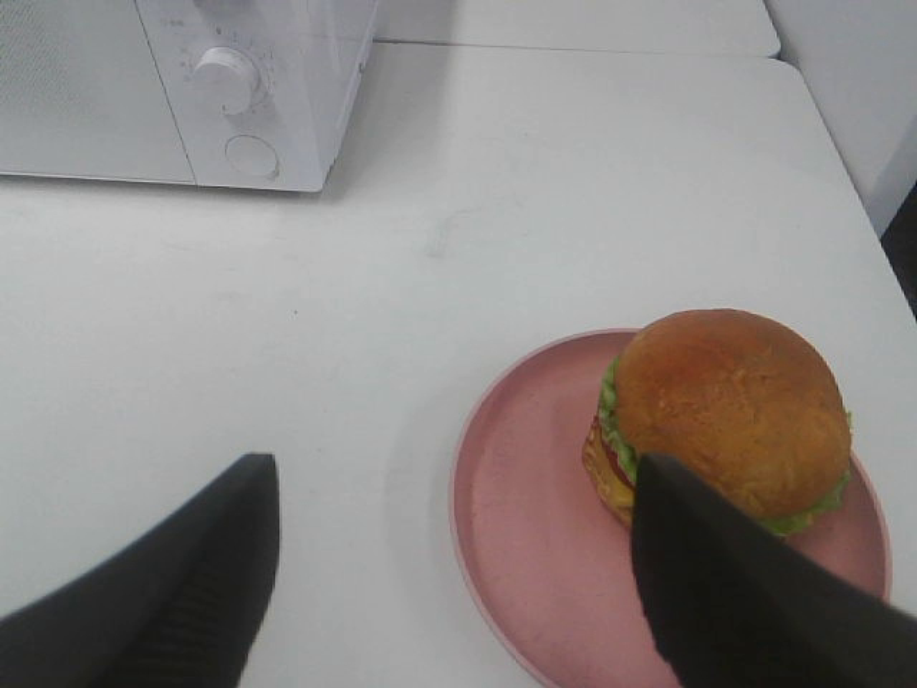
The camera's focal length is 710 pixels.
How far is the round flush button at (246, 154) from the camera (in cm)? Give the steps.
Actual size ≈ 3.6 cm
Opposite edges: (225, 149), (277, 162)
Apparent size = √((277 − 225)² + (162 − 149)²) = 54 px
Depth = focal length × actual size / apparent size = 710 × 3.6 / 54 = 47.3 cm
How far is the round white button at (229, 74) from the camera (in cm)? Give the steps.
Actual size ≈ 3.9 cm
Opposite edges: (213, 108), (241, 53)
Apparent size = √((241 − 213)² + (108 − 53)²) = 62 px
Depth = focal length × actual size / apparent size = 710 × 3.9 / 62 = 44.7 cm
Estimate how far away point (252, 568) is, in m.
0.103
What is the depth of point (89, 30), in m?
0.436
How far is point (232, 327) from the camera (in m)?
0.449
